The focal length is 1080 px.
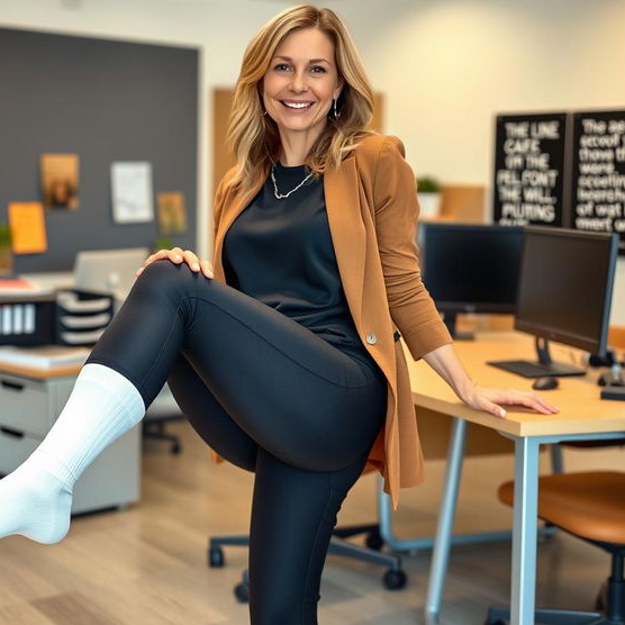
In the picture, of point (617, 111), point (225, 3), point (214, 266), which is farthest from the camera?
point (225, 3)

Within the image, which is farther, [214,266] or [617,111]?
[617,111]

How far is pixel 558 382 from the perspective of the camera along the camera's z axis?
124 inches

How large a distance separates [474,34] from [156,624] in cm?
452

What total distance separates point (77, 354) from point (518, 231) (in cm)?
178

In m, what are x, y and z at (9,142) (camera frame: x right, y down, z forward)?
(-1.77, -0.99, 6.25)

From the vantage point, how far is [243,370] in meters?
1.80

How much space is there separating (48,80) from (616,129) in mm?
3276

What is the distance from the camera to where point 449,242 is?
164 inches

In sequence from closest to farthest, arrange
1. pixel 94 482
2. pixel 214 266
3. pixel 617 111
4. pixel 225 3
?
pixel 214 266 < pixel 94 482 < pixel 617 111 < pixel 225 3

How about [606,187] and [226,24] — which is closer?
[606,187]

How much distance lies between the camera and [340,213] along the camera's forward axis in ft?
6.47

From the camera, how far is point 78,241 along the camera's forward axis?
658cm

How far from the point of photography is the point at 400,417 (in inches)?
81.0

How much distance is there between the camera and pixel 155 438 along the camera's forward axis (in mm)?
5412

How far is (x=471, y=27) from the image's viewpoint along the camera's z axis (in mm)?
6576

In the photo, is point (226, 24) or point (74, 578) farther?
point (226, 24)

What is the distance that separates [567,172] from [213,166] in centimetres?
236

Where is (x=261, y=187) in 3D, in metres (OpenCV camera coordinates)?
(-0.10, -0.24, 2.10)

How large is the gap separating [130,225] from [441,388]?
4.25m

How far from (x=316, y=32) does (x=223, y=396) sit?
27.9 inches

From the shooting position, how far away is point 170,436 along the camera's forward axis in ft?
17.2

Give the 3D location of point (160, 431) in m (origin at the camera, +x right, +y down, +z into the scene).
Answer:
(-0.76, 0.59, 5.36)
